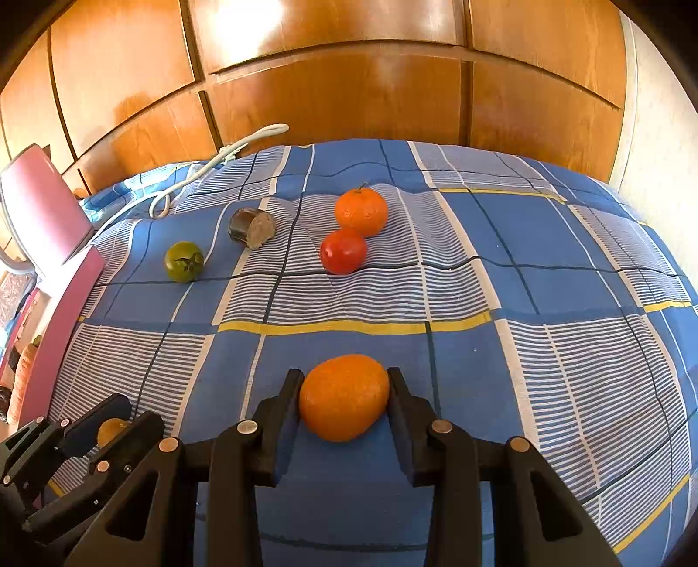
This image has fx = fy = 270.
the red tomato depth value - 16.1 cm
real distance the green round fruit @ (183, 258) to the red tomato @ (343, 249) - 12.0 cm
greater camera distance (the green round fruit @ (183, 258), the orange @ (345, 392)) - the green round fruit
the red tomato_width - 3.1 cm
